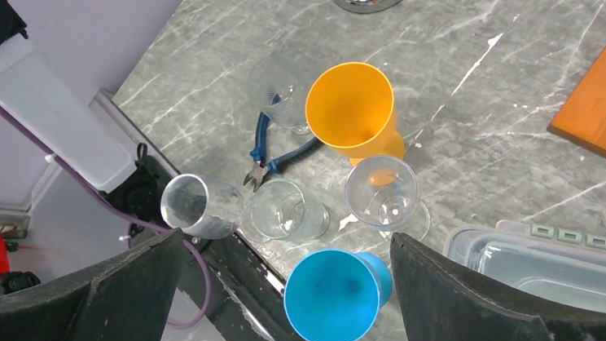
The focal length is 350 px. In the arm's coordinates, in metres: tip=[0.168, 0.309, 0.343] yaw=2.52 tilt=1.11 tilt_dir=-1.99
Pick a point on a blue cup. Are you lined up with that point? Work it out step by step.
Blue cup: pixel (339, 285)
Where the gripper would land, going straight down: (393, 258)
Error right in the image ≈ -0.052 m
Error up in the image ≈ -0.031 m
Image right, in the arm's axes = (cos(yaw), sin(yaw)) = (cos(2.52), sin(2.52)) = (-0.813, 0.582)
Image up, in the arm's axes = (-sin(yaw), cos(yaw)) = (-0.582, -0.813)
Move = error right × image right + error up × image up = -0.052 × (-0.813, 0.582) + (-0.031) × (-0.582, -0.813) = (0.060, -0.005) m
Goal = tip + move = (0.168, 0.309) + (0.060, -0.005) = (0.228, 0.304) m
Distance to move = √(0.060² + (-0.005)²) = 0.060 m
Lined up (within 0.02 m)? 0.060 ≥ 0.02, so no
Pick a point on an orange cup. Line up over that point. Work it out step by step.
Orange cup: pixel (351, 99)
Where the gripper would land, going straight down: (393, 258)
Error right in the image ≈ -0.019 m
Error up in the image ≈ 0.164 m
Image right, in the arm's axes = (cos(yaw), sin(yaw)) = (cos(2.52), sin(2.52)) = (-0.813, 0.582)
Image up, in the arm's axes = (-sin(yaw), cos(yaw)) = (-0.582, -0.813)
Move = error right × image right + error up × image up = -0.019 × (-0.813, 0.582) + 0.164 × (-0.582, -0.813) = (-0.080, -0.144) m
Goal = tip + move = (0.168, 0.309) + (-0.080, -0.144) = (0.088, 0.165) m
Distance to move = √((-0.080)² + (-0.144)²) = 0.165 m
Lined up to begin with (within 0.02 m)? 0.165 ≥ 0.02, so no
